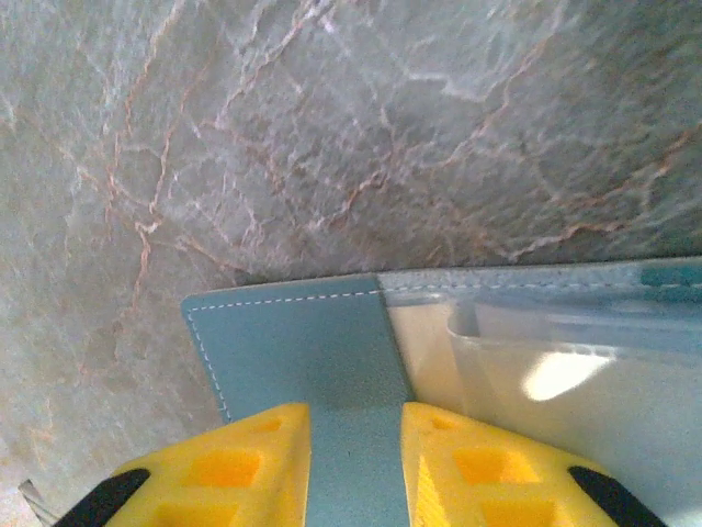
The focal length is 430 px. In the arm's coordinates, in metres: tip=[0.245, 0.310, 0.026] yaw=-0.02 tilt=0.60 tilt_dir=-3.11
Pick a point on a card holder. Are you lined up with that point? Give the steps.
Card holder: pixel (297, 342)
Where the gripper would land if lowered straight down: (364, 412)
Error right in the picture ≈ -0.017 m
Error up in the picture ≈ 0.013 m
Picture right, in the arm's axes = (cos(yaw), sin(yaw)) = (cos(-0.02), sin(-0.02)) = (1.000, -0.020)
Picture up, in the arm's axes = (-sin(yaw), cos(yaw)) = (0.020, 1.000)
Move = error right × picture right + error up × picture up = -0.017 × (1.000, -0.020) + 0.013 × (0.020, 1.000) = (-0.017, 0.013) m
New position = tip + move = (0.245, 0.310) + (-0.017, 0.013) = (0.228, 0.323) m
Distance to move = √((-0.017)² + 0.013²) = 0.021 m
Lined up (within 0.02 m)? 0.021 ≥ 0.02, so no
